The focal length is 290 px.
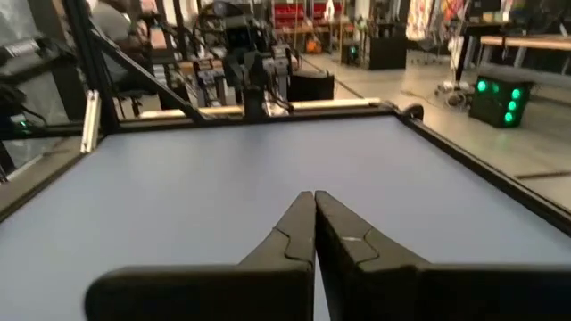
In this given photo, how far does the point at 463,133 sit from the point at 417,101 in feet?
3.594

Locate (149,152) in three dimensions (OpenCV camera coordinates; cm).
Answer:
(-28.1, -1.1, 60.1)

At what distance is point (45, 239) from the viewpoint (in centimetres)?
36.2

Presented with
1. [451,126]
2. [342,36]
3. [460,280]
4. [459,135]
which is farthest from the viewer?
[342,36]

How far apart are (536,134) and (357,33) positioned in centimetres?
342.0

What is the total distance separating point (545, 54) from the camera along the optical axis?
2.881 metres

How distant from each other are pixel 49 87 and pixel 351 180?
10.998ft

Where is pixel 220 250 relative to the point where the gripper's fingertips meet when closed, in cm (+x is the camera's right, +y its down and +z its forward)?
(-8.4, 8.8, 22.5)

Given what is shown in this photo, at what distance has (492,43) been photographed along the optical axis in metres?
3.112

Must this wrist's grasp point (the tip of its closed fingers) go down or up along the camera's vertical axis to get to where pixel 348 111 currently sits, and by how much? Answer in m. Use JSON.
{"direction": "up", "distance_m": 0.139}

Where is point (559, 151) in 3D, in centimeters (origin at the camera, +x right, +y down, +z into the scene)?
(230.4, -5.7, 239.8)

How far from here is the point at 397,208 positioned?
1.297 feet

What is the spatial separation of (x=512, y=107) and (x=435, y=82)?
1.932 m

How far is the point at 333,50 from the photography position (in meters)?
5.315

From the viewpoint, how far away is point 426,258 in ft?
1.022

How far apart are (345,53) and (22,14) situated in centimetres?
453.0

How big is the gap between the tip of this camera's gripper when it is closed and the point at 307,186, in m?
0.348

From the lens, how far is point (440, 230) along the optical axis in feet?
1.151

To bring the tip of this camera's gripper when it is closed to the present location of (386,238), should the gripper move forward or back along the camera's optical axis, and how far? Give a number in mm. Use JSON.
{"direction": "back", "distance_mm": 40}

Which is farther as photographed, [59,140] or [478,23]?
[478,23]

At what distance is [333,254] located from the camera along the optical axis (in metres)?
0.077

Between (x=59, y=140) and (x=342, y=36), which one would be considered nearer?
(x=59, y=140)

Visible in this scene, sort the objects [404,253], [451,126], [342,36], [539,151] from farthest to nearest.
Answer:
[342,36], [451,126], [539,151], [404,253]

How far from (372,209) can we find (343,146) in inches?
8.68

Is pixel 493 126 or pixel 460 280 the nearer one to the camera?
pixel 460 280

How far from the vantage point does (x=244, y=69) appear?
51.8cm

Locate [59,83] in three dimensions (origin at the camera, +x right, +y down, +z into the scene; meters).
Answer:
(-2.251, -0.747, 2.868)
